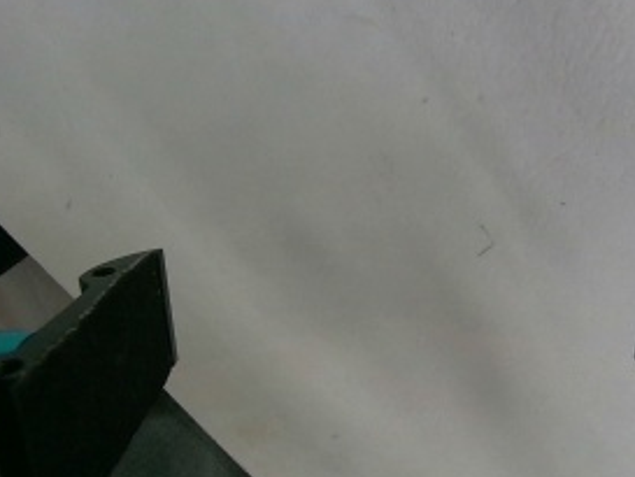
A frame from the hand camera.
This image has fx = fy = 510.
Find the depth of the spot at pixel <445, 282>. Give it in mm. 130 mm
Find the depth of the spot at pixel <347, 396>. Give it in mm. 140 mm
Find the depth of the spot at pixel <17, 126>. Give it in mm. 125 mm
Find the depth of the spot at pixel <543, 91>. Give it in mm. 115 mm
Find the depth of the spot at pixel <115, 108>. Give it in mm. 123 mm
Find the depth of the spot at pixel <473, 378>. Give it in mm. 137 mm
